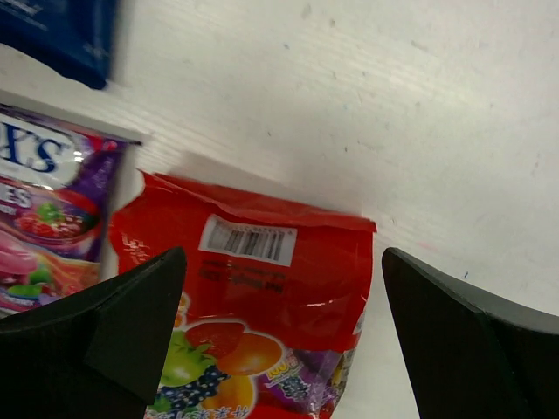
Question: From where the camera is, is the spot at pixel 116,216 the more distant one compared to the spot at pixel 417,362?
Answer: Yep.

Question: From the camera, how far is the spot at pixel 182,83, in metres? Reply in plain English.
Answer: About 0.191 meters from the camera.

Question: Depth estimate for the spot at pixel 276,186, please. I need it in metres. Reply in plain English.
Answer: About 0.206 meters from the camera.

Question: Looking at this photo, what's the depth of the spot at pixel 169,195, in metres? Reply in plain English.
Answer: 0.168 meters, roughly.

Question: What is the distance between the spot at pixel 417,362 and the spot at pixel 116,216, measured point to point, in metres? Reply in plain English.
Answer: Best guess: 0.139 meters.

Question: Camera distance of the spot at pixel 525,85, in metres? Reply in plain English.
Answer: Its depth is about 0.177 meters.

